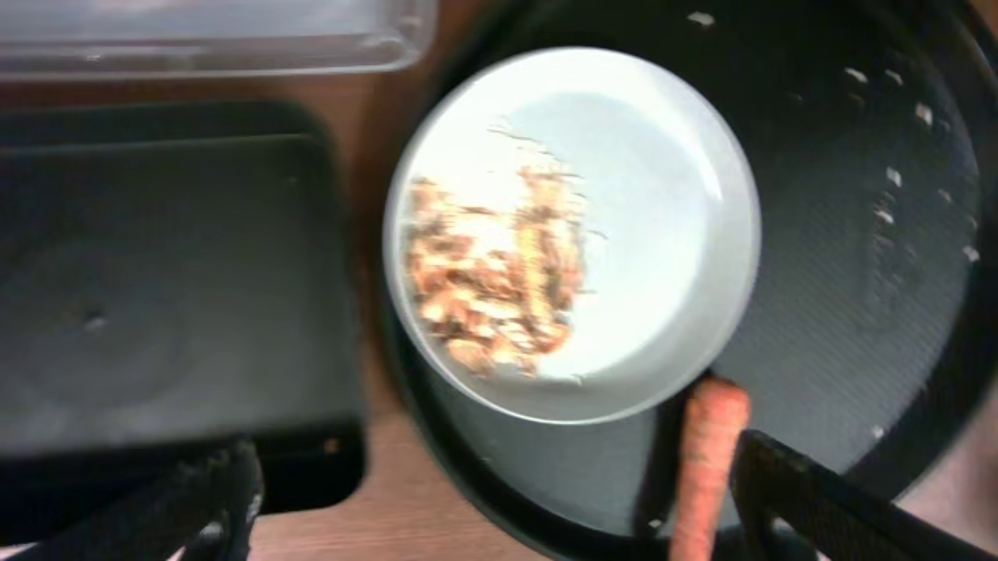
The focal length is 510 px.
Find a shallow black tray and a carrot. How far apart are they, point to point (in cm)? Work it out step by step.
Shallow black tray: at (178, 317), depth ~ 25.3 cm
Carrot: at (719, 407), depth ~ 26.6 cm
Offset in the image plane ~ 28.2 cm
Depth offset = 26.6 - 25.3 = 1.3 cm
Straight-line distance = sqrt(offset in the image plane**2 + depth offset**2) = sqrt(28.2**2 + 1.3**2) = 28.2 cm
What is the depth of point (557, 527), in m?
0.29
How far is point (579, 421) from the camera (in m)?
0.26
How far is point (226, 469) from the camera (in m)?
0.08
